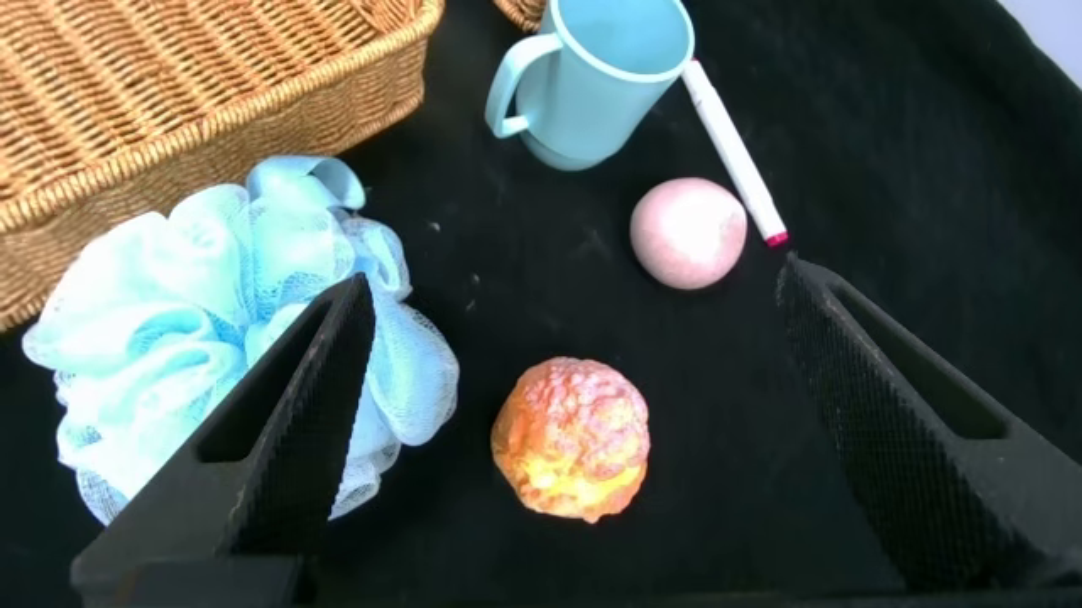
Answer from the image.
Query: I'm about to grab the cream puff. How wide is it? Use a full sentence.
Result: The estimated width of the cream puff is 2.9 inches.
Query: If I'm looking through this camera, how far away is the cream puff? Use a full sentence.
Result: The estimated depth of the cream puff from the camera is 9.3 inches.
